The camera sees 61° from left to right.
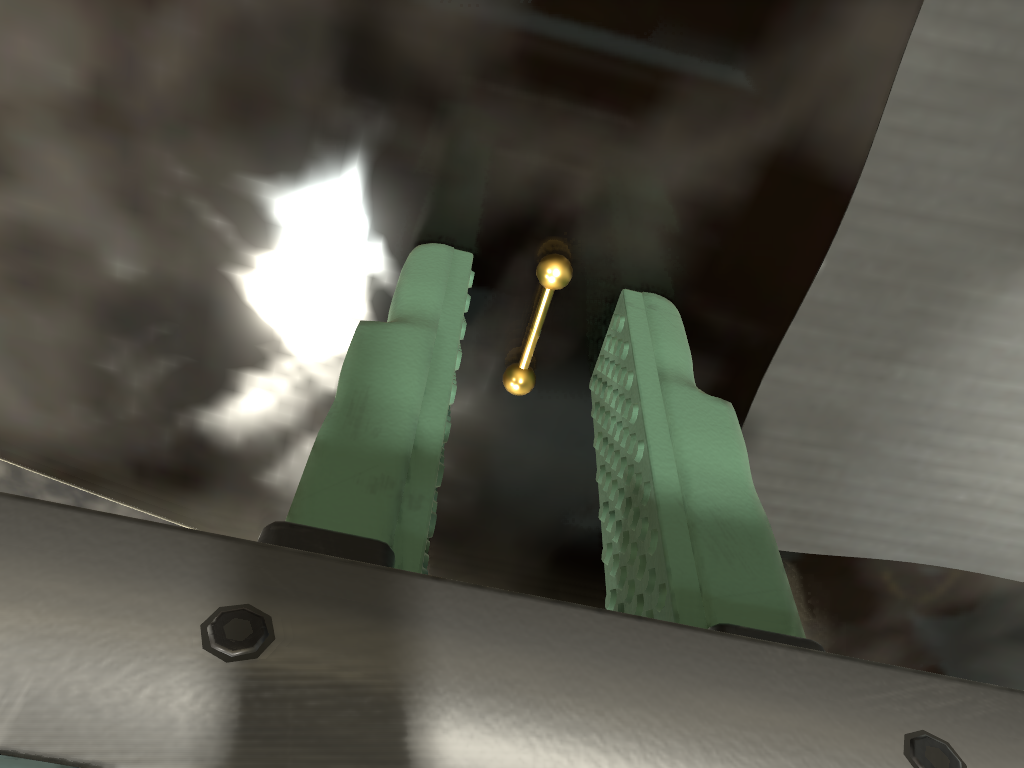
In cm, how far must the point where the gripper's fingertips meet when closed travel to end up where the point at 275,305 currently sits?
4.5

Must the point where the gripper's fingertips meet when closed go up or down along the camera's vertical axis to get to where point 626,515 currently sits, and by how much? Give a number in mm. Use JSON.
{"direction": "down", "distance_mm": 28}

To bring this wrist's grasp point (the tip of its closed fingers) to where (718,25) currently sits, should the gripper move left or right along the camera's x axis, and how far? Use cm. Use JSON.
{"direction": "right", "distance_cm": 2.6}

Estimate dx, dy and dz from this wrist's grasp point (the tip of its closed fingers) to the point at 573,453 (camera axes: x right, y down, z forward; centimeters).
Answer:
(0.8, 2.5, 1.6)

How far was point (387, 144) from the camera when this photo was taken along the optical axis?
13.6 cm

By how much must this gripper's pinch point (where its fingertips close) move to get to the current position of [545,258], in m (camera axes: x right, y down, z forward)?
(0.002, -0.009, -0.010)

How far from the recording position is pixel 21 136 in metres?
0.137

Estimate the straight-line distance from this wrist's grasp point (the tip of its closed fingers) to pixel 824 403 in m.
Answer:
0.056

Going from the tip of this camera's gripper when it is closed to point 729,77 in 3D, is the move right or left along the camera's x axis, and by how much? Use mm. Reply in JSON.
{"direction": "right", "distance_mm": 28}

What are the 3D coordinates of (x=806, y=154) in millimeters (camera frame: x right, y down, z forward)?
(45, -35, 135)

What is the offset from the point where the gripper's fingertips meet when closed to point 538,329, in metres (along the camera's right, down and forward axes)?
(0.001, 0.002, -0.003)

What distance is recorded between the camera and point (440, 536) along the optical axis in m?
0.182

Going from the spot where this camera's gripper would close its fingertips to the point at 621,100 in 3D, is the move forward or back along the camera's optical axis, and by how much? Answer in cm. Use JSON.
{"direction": "back", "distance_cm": 2.1}

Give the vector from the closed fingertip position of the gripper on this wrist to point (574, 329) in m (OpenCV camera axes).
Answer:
(0.007, 0.002, 0.001)

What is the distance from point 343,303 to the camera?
0.499 ft

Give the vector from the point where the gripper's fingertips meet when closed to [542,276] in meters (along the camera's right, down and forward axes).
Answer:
(0.001, -0.006, -0.010)

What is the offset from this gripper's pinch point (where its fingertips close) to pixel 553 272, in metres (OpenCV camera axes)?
(0.003, -0.007, -0.011)

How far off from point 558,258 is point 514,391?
2.6 cm
